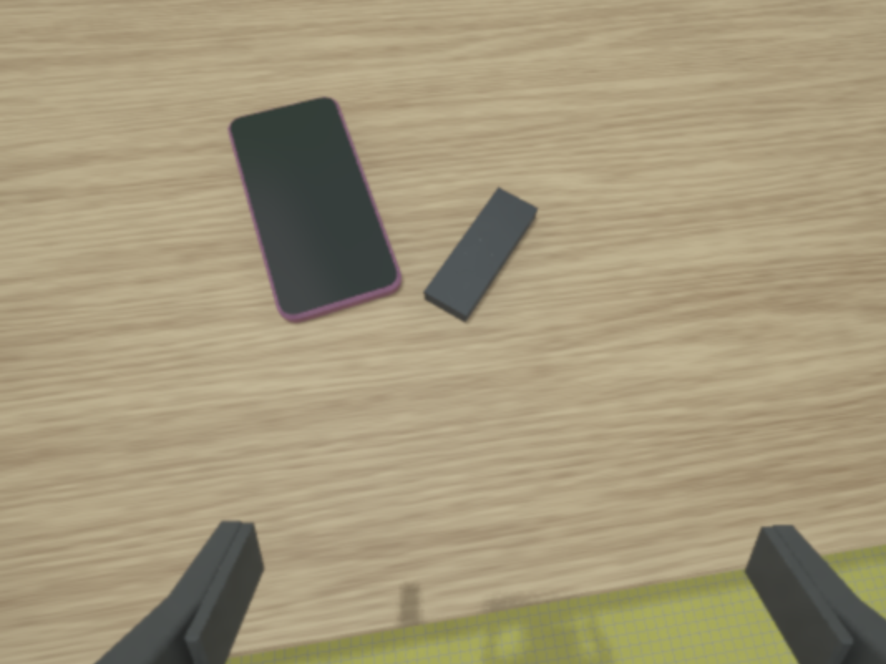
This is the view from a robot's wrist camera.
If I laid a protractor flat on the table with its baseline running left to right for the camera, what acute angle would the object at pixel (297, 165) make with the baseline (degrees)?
71
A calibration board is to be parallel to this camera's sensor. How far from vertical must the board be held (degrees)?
67
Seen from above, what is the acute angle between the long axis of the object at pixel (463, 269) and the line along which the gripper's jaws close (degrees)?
59
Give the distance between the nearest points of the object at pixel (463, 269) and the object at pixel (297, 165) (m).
0.015
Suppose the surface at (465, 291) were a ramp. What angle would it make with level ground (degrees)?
0
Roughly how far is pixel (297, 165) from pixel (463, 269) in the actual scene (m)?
0.121
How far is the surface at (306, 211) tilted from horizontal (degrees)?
0
